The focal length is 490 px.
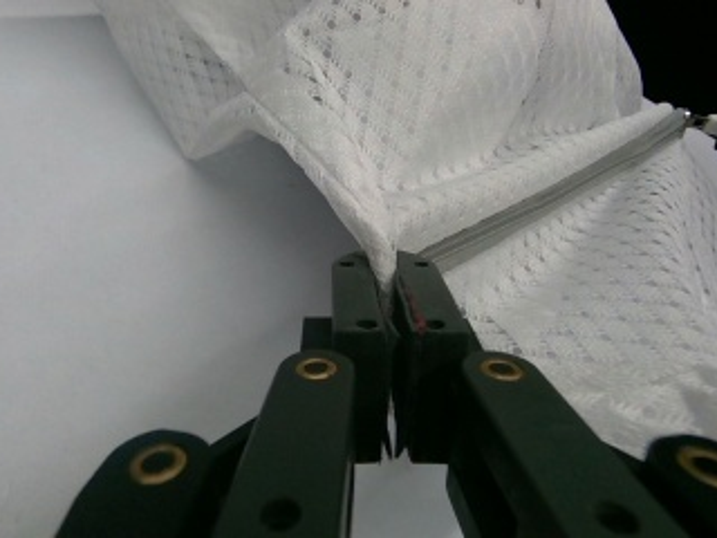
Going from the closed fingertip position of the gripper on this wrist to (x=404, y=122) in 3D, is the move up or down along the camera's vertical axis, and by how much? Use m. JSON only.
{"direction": "up", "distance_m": 0.059}

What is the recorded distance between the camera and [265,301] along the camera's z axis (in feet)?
0.526

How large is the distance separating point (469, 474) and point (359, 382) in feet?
0.070

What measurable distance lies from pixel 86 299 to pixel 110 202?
4.2 centimetres

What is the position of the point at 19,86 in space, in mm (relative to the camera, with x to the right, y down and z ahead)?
(-138, -75, 190)

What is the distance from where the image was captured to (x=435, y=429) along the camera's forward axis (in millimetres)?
82

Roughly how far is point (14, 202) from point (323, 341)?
0.433 ft

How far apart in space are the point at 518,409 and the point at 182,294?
118 mm

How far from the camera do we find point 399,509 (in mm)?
132

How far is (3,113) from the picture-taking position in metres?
0.178

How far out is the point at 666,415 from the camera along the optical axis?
0.167 m

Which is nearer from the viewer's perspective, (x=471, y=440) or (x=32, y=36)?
(x=471, y=440)

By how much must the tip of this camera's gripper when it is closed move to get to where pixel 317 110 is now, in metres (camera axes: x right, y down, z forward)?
(-0.014, -0.047, 0.008)

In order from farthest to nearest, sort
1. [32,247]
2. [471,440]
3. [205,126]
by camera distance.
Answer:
1. [205,126]
2. [32,247]
3. [471,440]

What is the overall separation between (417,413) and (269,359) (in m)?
0.076

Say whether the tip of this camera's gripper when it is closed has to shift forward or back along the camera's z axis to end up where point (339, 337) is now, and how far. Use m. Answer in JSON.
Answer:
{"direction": "back", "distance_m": 0.034}

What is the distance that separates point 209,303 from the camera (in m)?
0.154

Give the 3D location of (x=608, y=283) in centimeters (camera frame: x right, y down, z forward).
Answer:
(9.7, 0.6, 19.5)

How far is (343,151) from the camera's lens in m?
0.118

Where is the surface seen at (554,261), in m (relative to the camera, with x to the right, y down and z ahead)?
(0.077, -0.003, 0.196)

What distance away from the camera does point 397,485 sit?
0.446 ft

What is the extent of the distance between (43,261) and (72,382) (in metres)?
0.044

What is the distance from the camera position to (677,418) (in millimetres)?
168

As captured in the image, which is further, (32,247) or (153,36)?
(153,36)

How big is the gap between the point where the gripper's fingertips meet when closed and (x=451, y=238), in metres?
0.065

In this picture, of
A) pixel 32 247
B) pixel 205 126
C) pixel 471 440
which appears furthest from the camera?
pixel 205 126

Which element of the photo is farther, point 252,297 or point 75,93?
point 75,93
